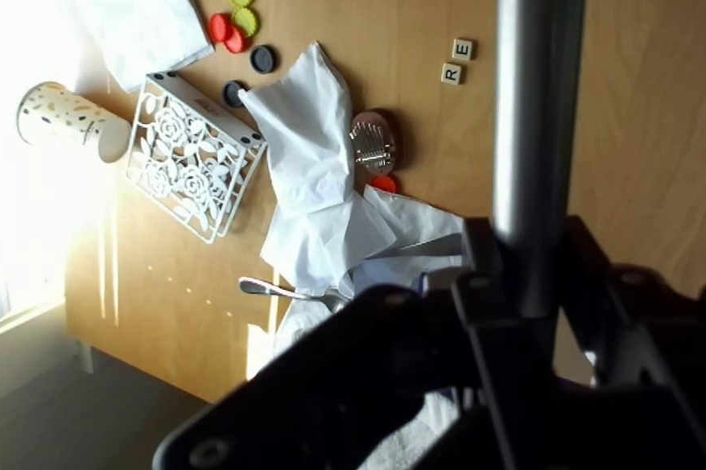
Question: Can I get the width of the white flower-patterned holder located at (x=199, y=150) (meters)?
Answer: 0.159 meters

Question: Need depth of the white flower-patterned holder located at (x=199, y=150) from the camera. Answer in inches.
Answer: 27.2 inches

